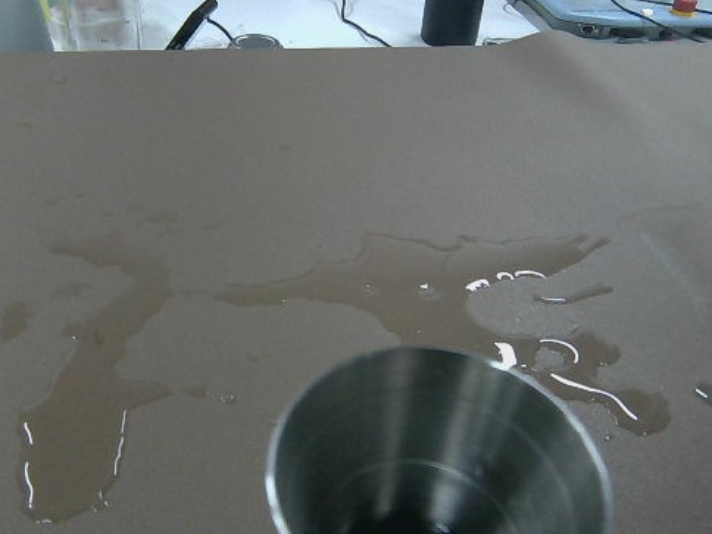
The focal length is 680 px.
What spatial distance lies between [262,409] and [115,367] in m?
0.060

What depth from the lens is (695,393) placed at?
27.3 centimetres

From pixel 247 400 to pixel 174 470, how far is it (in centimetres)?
3.7

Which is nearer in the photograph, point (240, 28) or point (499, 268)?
point (499, 268)

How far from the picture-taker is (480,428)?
12.0 centimetres

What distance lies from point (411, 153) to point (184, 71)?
18.3 centimetres

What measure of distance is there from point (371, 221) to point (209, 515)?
176mm

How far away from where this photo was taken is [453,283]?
1.030 ft

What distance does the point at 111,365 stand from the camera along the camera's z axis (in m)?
0.259

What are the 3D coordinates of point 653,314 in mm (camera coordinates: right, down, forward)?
(133, 21, 309)

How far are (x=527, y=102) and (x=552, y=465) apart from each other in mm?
408

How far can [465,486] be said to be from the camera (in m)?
0.128

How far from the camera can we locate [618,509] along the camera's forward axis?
9.01 inches

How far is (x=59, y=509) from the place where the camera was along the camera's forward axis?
0.693 feet

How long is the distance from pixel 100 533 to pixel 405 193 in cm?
23.0

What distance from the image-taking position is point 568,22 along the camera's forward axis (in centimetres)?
89.4

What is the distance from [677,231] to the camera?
0.363 meters

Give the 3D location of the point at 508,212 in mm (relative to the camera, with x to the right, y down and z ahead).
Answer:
(81, -29, 365)

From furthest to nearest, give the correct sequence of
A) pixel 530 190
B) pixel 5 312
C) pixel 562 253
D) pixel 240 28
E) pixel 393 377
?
pixel 240 28 > pixel 530 190 > pixel 562 253 > pixel 5 312 > pixel 393 377

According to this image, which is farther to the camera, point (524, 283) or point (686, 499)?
point (524, 283)

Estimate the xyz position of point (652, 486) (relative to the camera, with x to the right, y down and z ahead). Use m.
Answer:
(0.101, 0.075, 0.237)

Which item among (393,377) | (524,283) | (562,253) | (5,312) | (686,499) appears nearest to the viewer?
(393,377)

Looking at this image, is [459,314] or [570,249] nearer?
[459,314]
